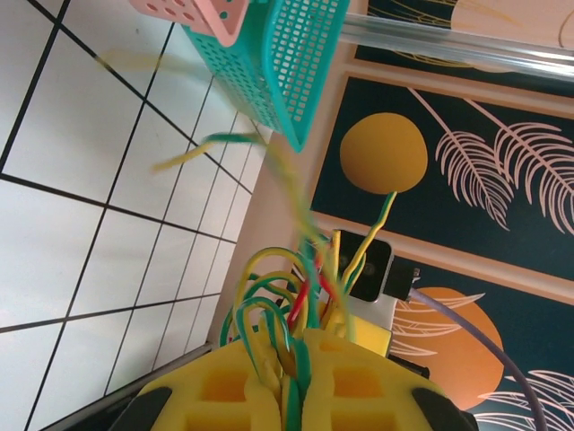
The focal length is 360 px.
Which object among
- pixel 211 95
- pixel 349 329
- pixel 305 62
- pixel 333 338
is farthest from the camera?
pixel 305 62

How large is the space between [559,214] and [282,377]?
0.79 metres

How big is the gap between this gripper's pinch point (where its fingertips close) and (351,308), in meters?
0.14

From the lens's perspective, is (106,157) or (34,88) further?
(106,157)

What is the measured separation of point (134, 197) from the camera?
13.47 inches

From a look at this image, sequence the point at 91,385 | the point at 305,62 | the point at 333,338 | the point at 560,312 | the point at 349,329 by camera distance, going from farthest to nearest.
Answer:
1. the point at 560,312
2. the point at 305,62
3. the point at 91,385
4. the point at 349,329
5. the point at 333,338

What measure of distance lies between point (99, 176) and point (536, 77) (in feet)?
2.69

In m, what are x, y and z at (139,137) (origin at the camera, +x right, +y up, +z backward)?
(-0.134, 0.073, -0.324)

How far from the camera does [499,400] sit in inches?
25.03

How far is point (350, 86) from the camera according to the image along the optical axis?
2.523 feet

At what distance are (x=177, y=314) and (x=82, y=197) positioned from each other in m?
0.28

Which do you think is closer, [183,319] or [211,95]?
[211,95]

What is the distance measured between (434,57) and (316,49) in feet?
1.17

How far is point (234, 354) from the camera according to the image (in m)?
0.08

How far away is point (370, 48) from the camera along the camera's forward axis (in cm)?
77.4

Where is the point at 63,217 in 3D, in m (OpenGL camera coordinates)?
(-0.166, 0.000, -0.264)

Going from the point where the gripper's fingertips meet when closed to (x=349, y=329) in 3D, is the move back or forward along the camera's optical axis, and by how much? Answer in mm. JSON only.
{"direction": "forward", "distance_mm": 49}

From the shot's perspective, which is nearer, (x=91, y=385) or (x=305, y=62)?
(x=91, y=385)

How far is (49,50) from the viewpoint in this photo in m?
0.22

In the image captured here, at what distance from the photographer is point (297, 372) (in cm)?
7.0

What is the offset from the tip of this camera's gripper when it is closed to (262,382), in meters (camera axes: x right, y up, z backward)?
(-0.006, 0.003, 0.027)

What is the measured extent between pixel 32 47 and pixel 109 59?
2.46 inches

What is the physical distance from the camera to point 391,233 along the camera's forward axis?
2.329ft

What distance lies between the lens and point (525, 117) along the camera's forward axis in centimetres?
70.2

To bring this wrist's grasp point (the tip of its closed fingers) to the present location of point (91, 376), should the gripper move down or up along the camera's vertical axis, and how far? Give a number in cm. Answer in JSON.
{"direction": "down", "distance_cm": 12.5}

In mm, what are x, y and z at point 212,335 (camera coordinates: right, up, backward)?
(-151, -242, -728)

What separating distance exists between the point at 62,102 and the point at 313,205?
54.9 centimetres
